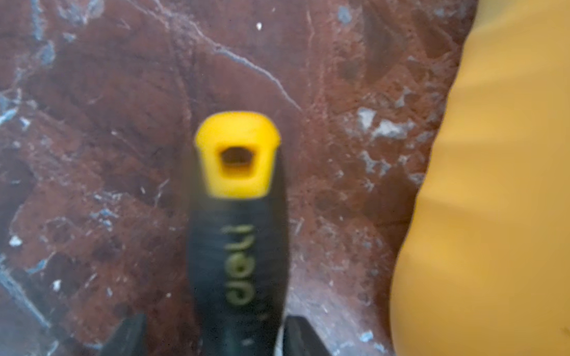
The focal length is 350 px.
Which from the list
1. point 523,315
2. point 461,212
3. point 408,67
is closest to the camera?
point 523,315

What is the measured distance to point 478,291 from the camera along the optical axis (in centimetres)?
8.4

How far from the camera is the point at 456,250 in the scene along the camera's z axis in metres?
0.09

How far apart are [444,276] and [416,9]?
0.246ft

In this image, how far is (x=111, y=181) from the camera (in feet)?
0.29

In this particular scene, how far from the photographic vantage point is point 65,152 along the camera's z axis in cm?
8.5

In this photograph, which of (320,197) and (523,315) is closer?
(523,315)

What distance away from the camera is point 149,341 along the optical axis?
0.10 metres

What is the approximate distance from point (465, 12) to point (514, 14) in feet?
0.09

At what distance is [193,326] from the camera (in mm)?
103

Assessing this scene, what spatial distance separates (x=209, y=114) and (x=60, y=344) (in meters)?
0.07

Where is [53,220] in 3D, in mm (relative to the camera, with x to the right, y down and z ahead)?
(-62, 11, 86)

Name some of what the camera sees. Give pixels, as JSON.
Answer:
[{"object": "screwdriver", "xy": [237, 259]}]

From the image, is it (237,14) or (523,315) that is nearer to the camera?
(523,315)

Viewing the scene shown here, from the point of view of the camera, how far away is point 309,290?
0.373ft

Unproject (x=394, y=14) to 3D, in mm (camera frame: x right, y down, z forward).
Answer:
(33, -48, 114)

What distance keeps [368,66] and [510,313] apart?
0.07m

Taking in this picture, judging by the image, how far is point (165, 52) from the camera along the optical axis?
0.09m
